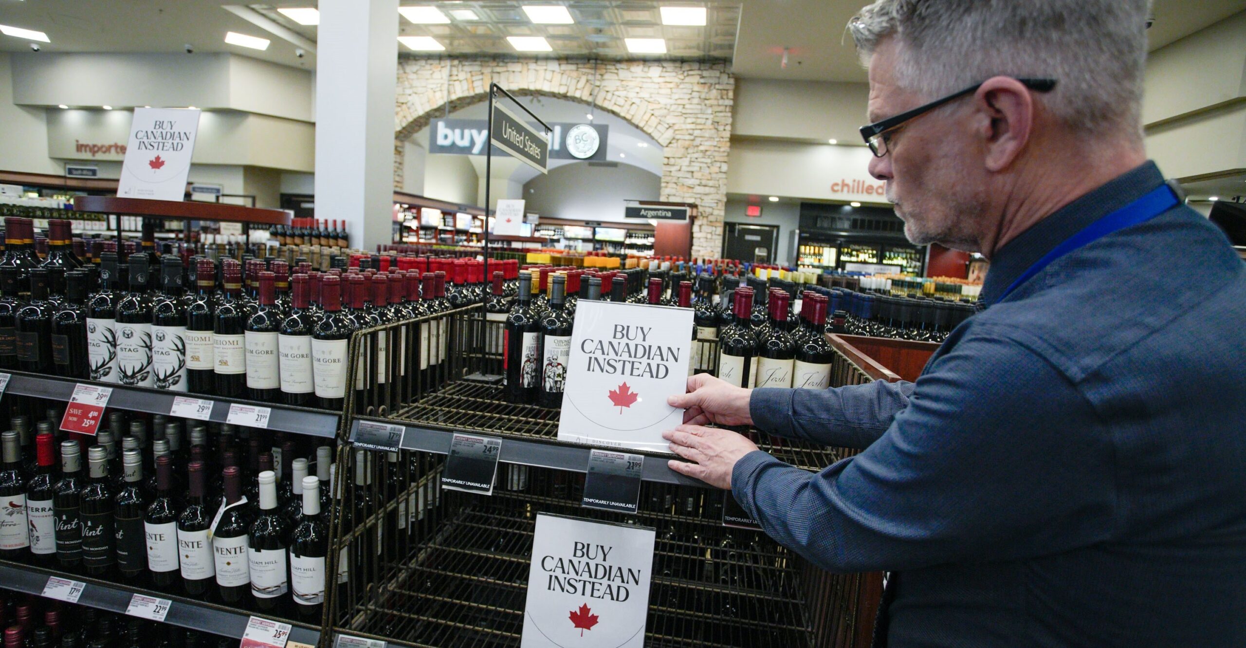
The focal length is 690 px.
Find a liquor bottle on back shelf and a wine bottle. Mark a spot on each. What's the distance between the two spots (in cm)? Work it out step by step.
Liquor bottle on back shelf: pixel (555, 345), depth ≈ 144.5 cm
Wine bottle: pixel (309, 553), depth ≈ 144.7 cm
Gap in the image plane ≈ 67.8 cm
Depth gap = 144.7 - 144.5 = 0.2 cm
Distance = sqrt(gap in the image plane^2 + depth gap^2) = sqrt(67.8^2 + 0.2^2) = 67.8 cm
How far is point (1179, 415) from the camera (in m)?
0.720
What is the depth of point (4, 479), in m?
1.710
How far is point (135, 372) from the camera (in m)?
1.603
